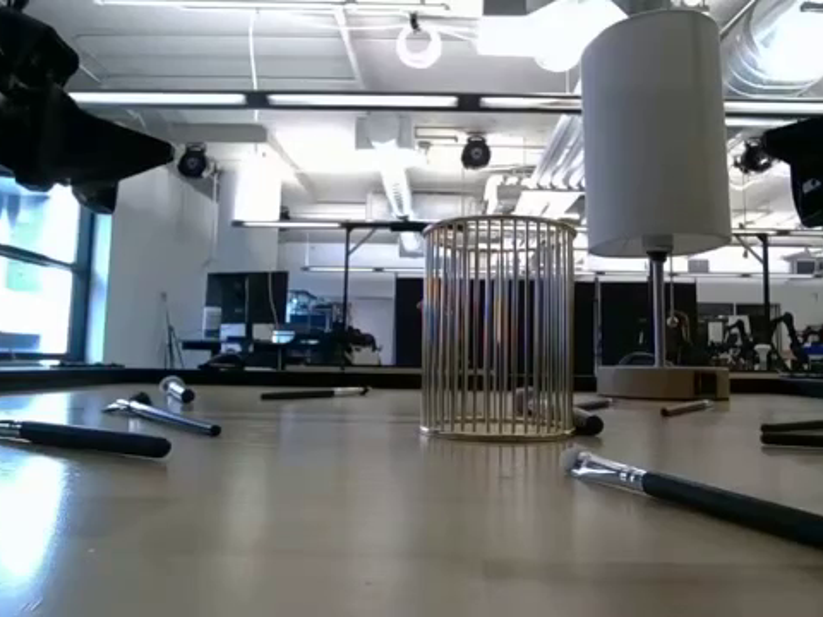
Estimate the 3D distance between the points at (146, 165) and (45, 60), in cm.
10.3
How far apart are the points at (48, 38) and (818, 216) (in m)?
0.579
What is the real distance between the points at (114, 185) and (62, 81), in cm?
8.7
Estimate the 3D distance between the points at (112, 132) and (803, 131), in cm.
46.3
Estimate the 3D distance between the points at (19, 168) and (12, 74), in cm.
6.2
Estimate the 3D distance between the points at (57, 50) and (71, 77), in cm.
3.6
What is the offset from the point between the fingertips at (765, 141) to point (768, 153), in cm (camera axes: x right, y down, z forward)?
0.3, 0.8, 0.1
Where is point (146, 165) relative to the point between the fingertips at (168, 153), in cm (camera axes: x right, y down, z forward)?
-1.4, 0.9, -0.3
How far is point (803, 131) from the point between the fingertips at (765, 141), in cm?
2.2
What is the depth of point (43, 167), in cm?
35.9
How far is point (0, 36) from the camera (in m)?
0.369
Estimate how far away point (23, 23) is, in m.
0.372
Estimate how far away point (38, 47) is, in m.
0.384
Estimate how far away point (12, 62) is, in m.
0.369
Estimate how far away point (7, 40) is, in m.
0.370
